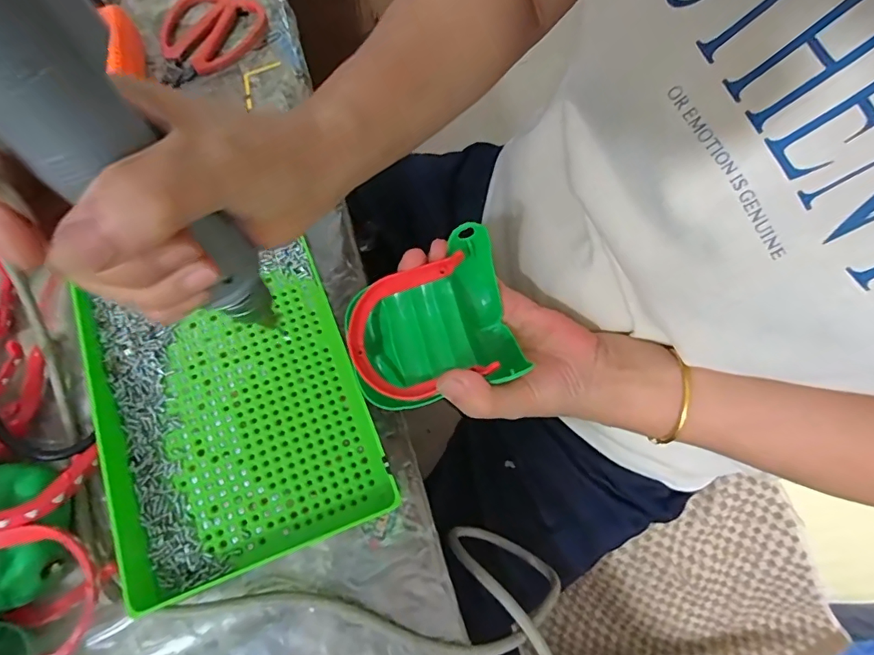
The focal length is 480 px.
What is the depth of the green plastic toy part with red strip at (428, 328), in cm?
29.0
